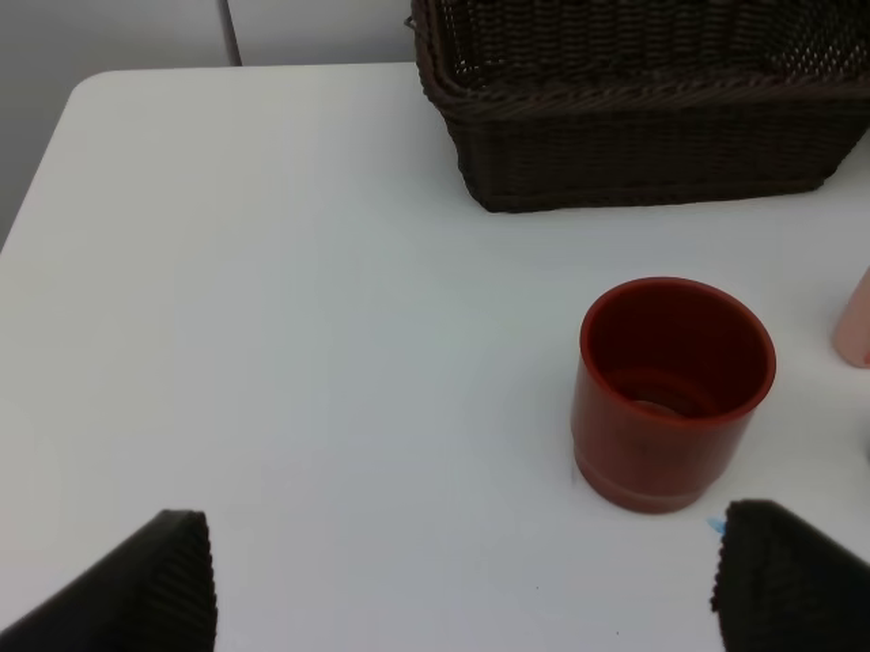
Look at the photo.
Query: What's the sideways correction so the jaws line up with the cup near (x=673, y=387)? Tell me briefly.
Result: Best guess: 12.2 centimeters right.
Query: Range to the cup near (x=673, y=387)? Tell me briefly.
Result: Close to 44.2 centimeters.
